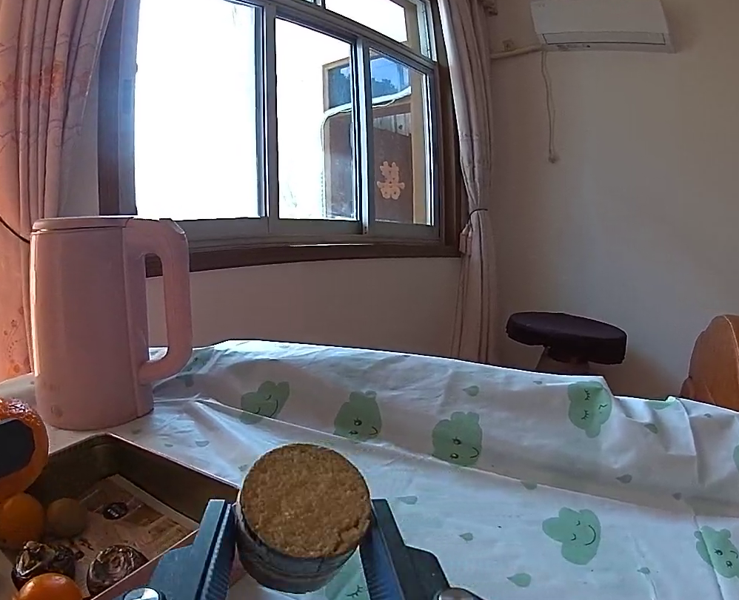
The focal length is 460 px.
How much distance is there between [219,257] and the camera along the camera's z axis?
4.330ft

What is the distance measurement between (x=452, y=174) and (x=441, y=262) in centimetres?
49.2

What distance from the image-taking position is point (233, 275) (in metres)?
1.37

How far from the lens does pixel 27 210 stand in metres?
0.79

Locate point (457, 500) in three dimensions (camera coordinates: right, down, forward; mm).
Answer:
(67, 139, 297)

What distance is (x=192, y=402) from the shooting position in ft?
1.42

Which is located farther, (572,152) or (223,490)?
(572,152)

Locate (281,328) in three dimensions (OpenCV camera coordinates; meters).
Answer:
(-0.300, 0.097, 1.529)

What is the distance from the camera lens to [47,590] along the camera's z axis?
13.6cm

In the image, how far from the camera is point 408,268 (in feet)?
6.86

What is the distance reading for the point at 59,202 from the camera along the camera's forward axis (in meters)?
0.85

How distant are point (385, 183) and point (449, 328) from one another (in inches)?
32.65

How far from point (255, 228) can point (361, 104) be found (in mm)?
808

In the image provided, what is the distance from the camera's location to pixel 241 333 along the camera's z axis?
1406 millimetres

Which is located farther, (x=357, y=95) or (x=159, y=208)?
(x=357, y=95)

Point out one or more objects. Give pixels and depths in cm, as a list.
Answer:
- cloud-print cloth (511, 515): 28.1 cm

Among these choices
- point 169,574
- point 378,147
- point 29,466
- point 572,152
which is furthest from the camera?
point 572,152

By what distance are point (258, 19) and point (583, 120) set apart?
68.00 inches
